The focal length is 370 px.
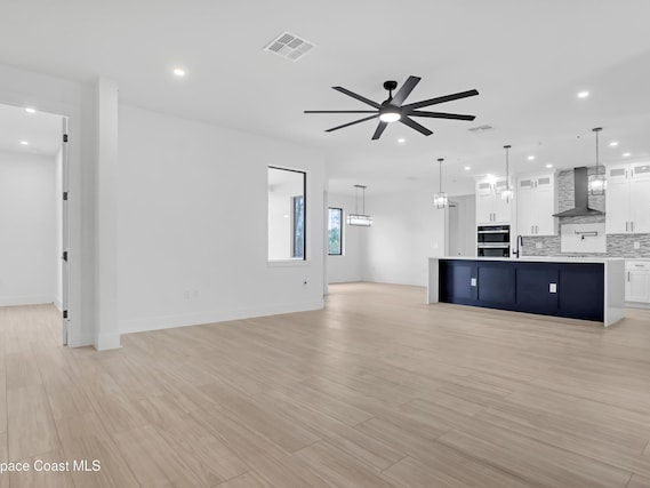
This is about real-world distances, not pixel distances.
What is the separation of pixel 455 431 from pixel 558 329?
3944mm

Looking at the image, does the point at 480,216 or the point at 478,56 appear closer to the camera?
the point at 478,56

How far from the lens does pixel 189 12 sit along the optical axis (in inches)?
116

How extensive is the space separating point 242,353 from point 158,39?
10.3 ft

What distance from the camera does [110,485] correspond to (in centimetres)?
173

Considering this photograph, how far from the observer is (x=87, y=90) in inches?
169

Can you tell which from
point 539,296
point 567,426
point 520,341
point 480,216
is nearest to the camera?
point 567,426

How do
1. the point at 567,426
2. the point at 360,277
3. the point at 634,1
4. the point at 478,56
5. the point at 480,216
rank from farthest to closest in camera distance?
the point at 360,277 > the point at 480,216 > the point at 478,56 > the point at 634,1 > the point at 567,426

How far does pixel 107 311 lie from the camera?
161 inches

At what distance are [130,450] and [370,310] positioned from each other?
208 inches

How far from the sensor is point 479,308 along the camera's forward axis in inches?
286

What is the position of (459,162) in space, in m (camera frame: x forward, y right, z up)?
(8.35, 2.96, 1.79)

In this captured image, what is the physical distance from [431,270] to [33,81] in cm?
711

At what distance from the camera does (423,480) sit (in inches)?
71.7

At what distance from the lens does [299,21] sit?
309 cm

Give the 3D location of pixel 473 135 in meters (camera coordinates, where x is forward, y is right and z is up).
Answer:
(6.29, 2.45, 1.80)

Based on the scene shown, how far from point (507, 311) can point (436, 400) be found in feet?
15.7

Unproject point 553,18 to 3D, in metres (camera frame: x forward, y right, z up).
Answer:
(3.10, 1.84, 1.82)

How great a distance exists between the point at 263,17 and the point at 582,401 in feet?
12.6

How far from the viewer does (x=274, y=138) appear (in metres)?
6.46

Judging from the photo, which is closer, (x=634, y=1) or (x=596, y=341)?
(x=634, y=1)

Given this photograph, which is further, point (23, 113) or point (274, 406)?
point (23, 113)

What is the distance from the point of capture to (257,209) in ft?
20.4
